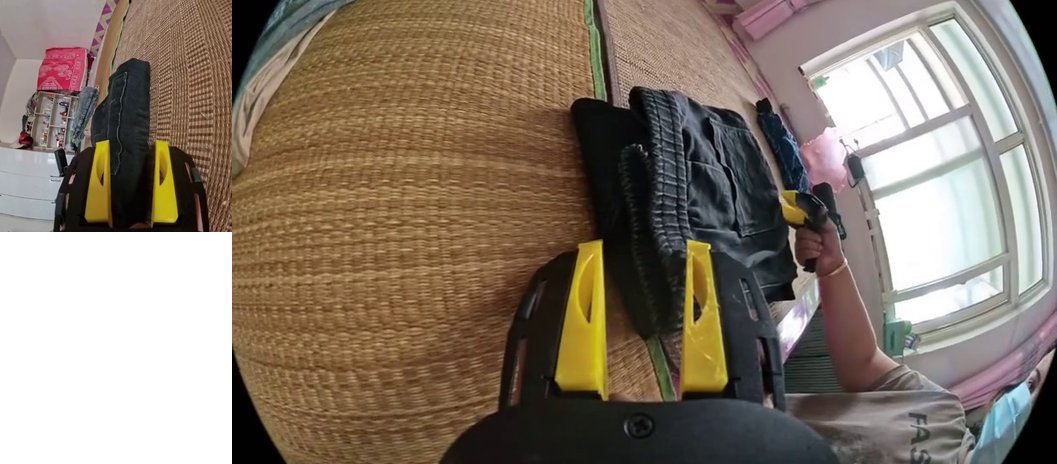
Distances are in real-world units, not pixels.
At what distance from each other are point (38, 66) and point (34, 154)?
7.029ft

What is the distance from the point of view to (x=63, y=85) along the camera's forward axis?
8.899 feet

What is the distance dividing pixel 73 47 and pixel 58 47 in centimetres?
36.2

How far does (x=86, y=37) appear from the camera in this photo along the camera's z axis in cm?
237.3

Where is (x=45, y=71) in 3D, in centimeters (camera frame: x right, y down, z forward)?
(-156.6, -103.1, 268.1)

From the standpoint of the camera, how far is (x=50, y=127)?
9.540 ft

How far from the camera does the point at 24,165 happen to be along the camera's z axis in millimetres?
2147

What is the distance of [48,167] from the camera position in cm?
229.9

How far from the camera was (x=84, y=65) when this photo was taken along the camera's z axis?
271.9 centimetres

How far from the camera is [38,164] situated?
2251mm

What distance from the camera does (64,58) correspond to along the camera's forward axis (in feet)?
8.837

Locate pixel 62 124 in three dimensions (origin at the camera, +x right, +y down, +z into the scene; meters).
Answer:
(-1.261, 0.158, 2.968)

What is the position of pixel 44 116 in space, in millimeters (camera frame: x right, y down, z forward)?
(-1715, -46, 2922)

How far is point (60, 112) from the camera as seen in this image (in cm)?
300.6
